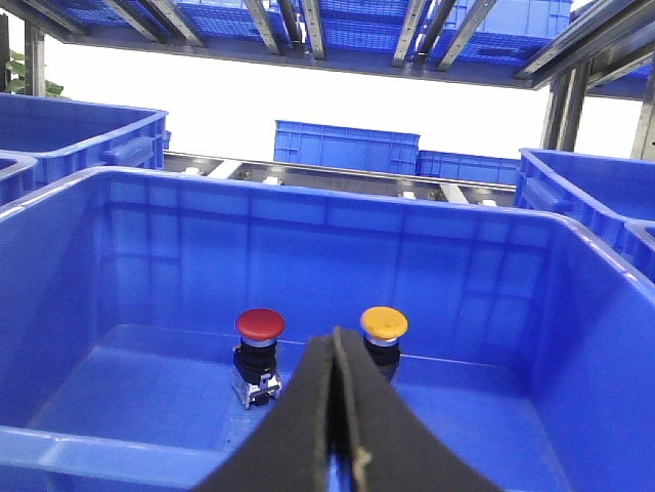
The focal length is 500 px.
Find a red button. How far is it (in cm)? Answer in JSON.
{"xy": [258, 323], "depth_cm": 40.2}
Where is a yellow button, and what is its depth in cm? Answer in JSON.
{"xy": [385, 323], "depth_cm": 40.9}
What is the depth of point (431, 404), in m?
0.44
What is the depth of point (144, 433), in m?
0.38
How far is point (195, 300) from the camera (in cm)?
49.2
